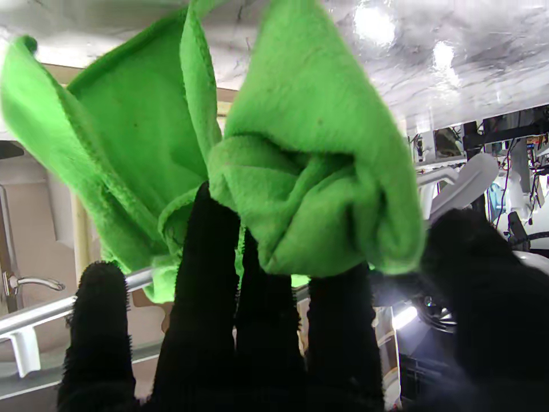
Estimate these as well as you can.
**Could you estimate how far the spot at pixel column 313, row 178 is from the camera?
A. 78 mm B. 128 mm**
A

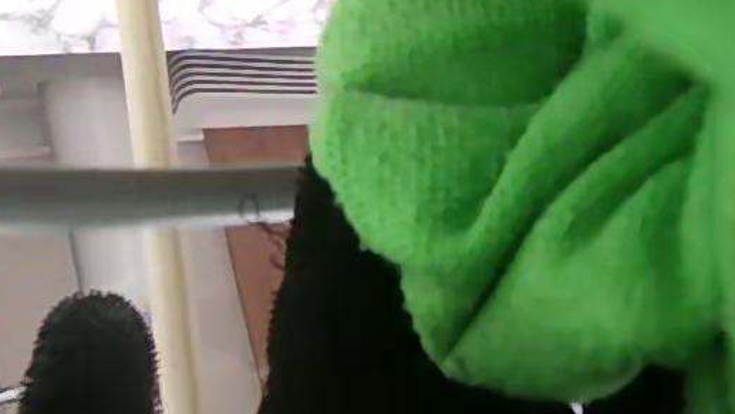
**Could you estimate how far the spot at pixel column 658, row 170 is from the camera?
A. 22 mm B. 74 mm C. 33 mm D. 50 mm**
B

